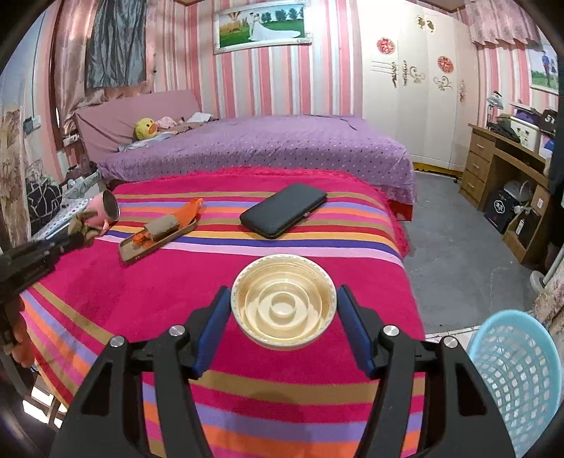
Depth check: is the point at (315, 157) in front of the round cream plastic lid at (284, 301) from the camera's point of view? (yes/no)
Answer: no
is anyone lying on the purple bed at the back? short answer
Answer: No, nobody's on it.
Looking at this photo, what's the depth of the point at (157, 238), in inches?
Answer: The depth is 12.3 inches.
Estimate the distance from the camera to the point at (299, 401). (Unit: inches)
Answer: Approximately 5.4 inches.
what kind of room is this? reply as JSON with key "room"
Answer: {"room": "bedroom"}
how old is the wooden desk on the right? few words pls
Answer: Can't tell from the photo.
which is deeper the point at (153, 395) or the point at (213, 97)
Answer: The point at (213, 97) is the more distant one.
